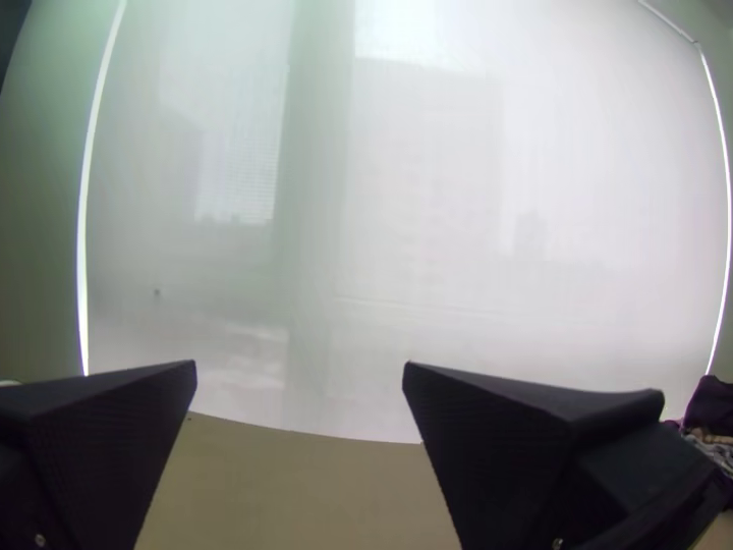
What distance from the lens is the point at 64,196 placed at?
595mm

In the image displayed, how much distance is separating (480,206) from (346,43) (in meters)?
0.407

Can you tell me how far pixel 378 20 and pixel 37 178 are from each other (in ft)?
3.036

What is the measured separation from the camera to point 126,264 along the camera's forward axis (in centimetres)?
61.5

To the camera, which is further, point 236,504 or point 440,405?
point 236,504

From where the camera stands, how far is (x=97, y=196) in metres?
0.598

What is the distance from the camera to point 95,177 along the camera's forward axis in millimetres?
593

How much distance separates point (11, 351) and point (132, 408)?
1.173 m

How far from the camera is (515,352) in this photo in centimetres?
66.2

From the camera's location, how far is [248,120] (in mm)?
595

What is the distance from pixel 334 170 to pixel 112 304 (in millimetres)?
557

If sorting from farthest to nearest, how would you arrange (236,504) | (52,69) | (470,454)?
1. (52,69)
2. (236,504)
3. (470,454)

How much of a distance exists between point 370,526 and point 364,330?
0.359 metres

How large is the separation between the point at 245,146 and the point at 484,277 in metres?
0.511

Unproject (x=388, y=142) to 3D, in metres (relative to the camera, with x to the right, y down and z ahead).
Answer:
(0.047, -0.241, 0.612)

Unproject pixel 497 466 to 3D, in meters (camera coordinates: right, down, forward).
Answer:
(0.030, 0.040, 0.064)

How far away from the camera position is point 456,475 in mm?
78

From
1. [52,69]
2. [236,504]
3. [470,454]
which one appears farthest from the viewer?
[52,69]

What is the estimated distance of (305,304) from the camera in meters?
0.634

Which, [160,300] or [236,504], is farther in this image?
[160,300]

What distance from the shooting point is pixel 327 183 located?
61.4 cm

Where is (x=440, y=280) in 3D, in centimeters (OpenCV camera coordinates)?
(13.7, 1.0, 64.1)

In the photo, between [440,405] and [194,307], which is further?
[194,307]
